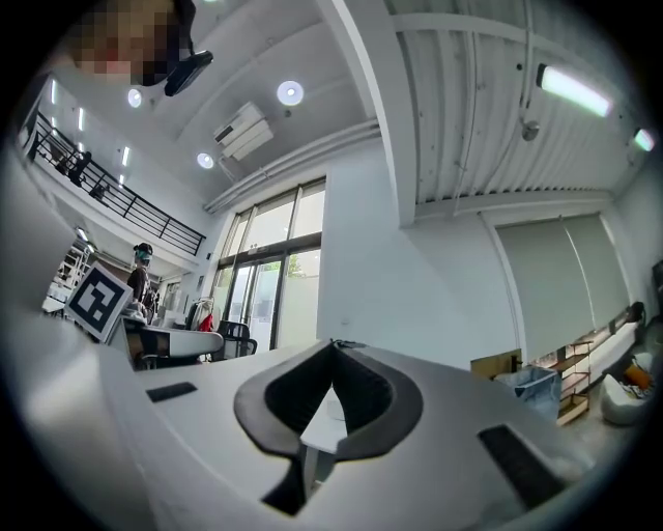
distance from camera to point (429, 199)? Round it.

It's 1.8 m away.

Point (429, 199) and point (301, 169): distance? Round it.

Around 3.2 m, point to point.

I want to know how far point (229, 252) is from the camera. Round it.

That's 4.2 m.

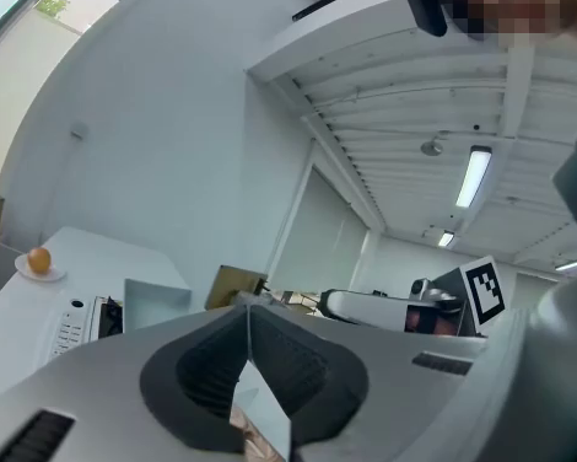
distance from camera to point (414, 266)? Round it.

It's 4.8 m away.

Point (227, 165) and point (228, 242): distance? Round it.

Around 0.6 m, point to point.

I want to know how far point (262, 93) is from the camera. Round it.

That's 1.4 m.

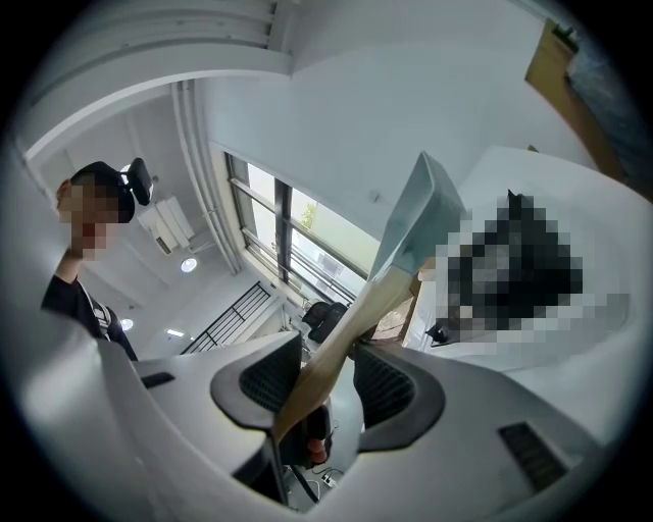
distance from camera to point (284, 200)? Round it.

It's 2.4 m away.

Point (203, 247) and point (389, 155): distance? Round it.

Around 5.6 m, point to point.

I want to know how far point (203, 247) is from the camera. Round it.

That's 4.3 m.

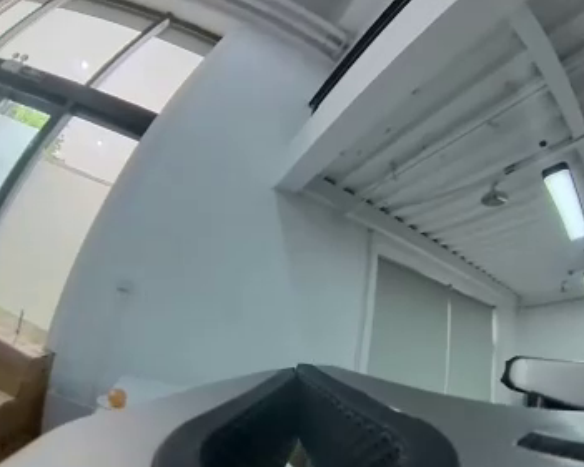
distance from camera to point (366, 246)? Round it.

It's 2.5 m away.

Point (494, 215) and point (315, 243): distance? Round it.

Around 1.9 m, point to point.

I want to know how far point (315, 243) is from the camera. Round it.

That's 2.2 m.

